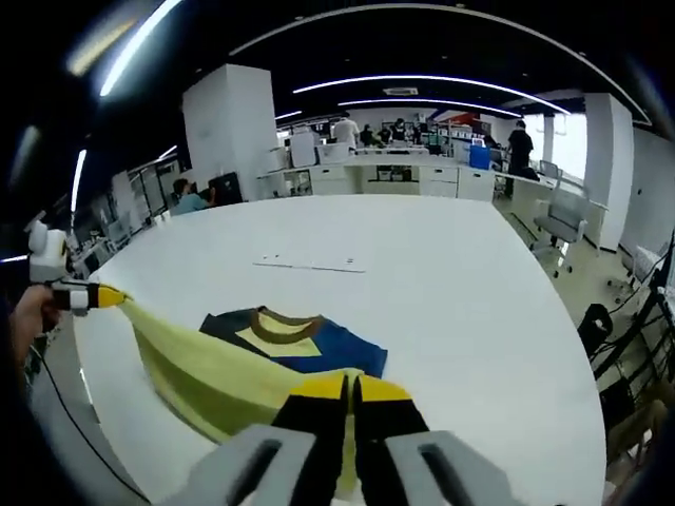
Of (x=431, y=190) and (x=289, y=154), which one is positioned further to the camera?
(x=289, y=154)

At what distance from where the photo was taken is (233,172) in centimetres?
219.0

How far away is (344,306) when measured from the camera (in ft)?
1.264

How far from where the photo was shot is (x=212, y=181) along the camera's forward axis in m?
2.183

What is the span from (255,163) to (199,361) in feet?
9.642

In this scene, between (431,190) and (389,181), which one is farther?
(389,181)

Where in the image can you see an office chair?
[558,226]

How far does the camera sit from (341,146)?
2.068m

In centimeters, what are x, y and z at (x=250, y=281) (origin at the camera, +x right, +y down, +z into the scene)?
(-22.2, 2.5, 47.6)

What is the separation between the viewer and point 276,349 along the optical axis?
0.310m

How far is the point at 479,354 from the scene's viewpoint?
0.264 metres

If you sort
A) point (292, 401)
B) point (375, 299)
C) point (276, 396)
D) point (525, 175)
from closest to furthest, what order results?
point (292, 401), point (276, 396), point (375, 299), point (525, 175)

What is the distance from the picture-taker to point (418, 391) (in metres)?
0.238

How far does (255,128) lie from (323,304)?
296.9cm

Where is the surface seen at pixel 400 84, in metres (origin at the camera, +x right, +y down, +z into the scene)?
(1.334, -4.699, 3.993)

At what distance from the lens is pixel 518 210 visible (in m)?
2.390

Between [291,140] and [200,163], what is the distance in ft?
4.436

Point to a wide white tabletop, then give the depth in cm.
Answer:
[443,316], 33.7 cm

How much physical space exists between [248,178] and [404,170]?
3182 mm
